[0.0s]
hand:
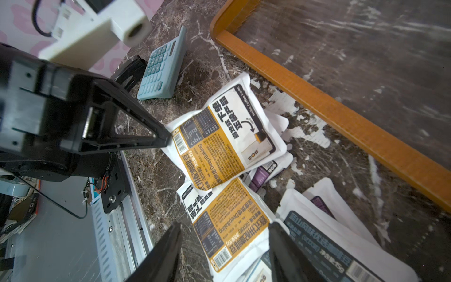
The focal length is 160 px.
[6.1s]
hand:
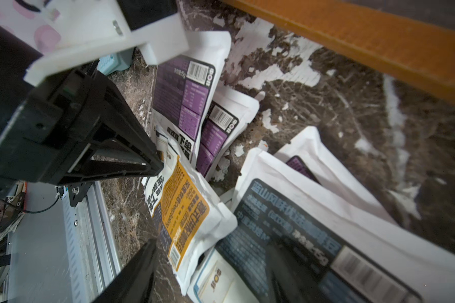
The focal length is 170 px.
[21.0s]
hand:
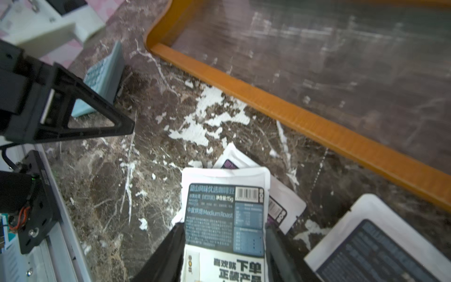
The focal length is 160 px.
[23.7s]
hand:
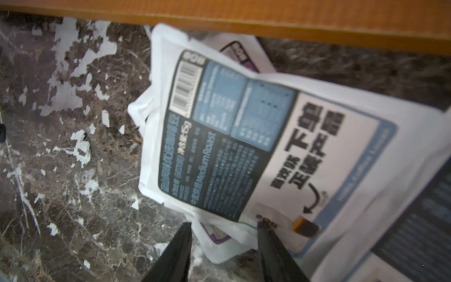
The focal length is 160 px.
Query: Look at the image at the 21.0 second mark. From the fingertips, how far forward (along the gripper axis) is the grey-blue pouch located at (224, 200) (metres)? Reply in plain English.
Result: Along where the gripper points, the separation between its tips and the grey-blue pouch located at (224, 200) is 0.051 m.
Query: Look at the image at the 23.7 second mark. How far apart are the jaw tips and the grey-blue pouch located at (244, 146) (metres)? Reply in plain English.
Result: The gap from the gripper tips to the grey-blue pouch located at (244, 146) is around 0.051 m.
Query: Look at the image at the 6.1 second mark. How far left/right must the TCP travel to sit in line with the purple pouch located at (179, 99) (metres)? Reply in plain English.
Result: The side-to-side move that centers the gripper on the purple pouch located at (179, 99) is 0.027 m left.
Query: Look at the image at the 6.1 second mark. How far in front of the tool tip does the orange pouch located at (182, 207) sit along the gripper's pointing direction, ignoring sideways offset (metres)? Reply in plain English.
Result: Along where the gripper points, the separation between its tips and the orange pouch located at (182, 207) is 0.031 m.
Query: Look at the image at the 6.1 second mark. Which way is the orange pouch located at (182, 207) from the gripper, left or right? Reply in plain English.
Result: To line up with the orange pouch located at (182, 207), the gripper must shift left.
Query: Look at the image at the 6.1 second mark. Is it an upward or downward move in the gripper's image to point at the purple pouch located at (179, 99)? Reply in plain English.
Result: To line up on the purple pouch located at (179, 99), the camera view shows the gripper should go up.
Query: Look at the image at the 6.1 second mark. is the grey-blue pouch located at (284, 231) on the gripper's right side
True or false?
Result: True.
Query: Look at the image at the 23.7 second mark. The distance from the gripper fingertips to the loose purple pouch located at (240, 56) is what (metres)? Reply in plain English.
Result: Straight-line range from the fingertips to the loose purple pouch located at (240, 56): 0.101 m.
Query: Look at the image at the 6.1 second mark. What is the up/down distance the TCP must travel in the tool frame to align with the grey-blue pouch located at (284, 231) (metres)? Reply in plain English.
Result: In the end effector's frame, the grey-blue pouch located at (284, 231)'s up/down displacement from the approach line is 0.011 m up.
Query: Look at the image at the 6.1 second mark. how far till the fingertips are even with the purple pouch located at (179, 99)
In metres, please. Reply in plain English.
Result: The forward offset of the purple pouch located at (179, 99) from the gripper's fingertips along the gripper's axis is 0.081 m.
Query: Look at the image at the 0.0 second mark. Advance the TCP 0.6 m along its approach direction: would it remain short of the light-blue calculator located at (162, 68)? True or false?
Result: False.
